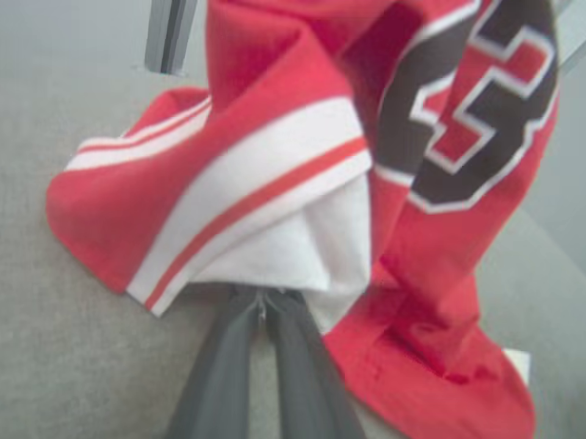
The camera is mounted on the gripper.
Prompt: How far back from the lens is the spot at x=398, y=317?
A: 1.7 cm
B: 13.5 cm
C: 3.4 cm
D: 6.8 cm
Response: B: 13.5 cm

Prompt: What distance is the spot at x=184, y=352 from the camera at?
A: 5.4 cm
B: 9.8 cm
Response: B: 9.8 cm

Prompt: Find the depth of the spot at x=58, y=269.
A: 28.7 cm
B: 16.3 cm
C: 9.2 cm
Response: C: 9.2 cm

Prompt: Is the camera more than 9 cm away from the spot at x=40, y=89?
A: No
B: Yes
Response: B: Yes

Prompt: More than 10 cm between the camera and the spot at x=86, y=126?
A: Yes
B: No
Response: A: Yes

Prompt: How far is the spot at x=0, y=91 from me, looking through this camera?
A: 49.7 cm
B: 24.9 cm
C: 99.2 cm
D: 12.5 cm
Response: D: 12.5 cm

